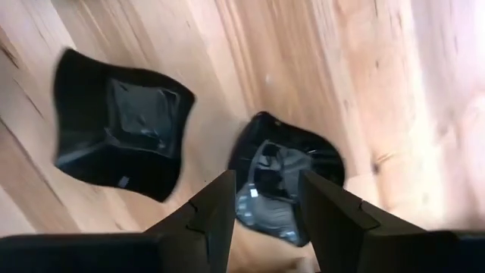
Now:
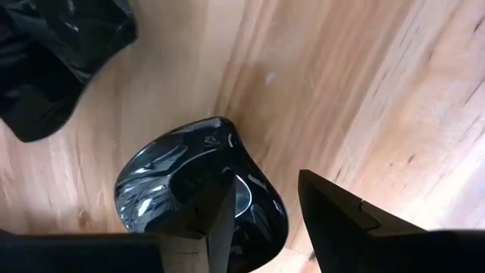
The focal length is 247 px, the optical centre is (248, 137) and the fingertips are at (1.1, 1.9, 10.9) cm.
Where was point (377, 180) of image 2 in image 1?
[369, 91]
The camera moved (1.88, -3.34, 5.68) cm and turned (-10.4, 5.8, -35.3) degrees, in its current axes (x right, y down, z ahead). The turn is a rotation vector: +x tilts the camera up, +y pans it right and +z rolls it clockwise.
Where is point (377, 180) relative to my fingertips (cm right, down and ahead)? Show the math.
Match in image 1: (369, 91)
Lens distortion: small
Corrected for the turn = (369, 91) rotated by (10.4, -5.8, 35.3) degrees = (360, 120)
Parallax in y = 120 - 180 = -60 px
Pixels from centre = 120 - 137 = -17 px
Depth = (focal length * move down - pixels from centre * move ahead) / parallax = (247 * (-3.34) - (-17) * 5.68) / (-60) = (-824.98 - (-96.56)) / (-60) = -728.42 / (-60) = 12.1 cm
Right of the camera = (x - centre x) * depth / focal length = (377 - 248) * 12.1 / 247 = 6.3 cm
Down from the camera = (y - centre y) * depth / focal length = (180 - 137) * 12.1 / 247 = 2.1 cm
Offset = (right, down, depth) - fingertips = (6.3, 2.1, 12.1) - (1.1, 1.9, 10.9) = (5.2, 0.2, 1.2) cm
Between the fingers? no
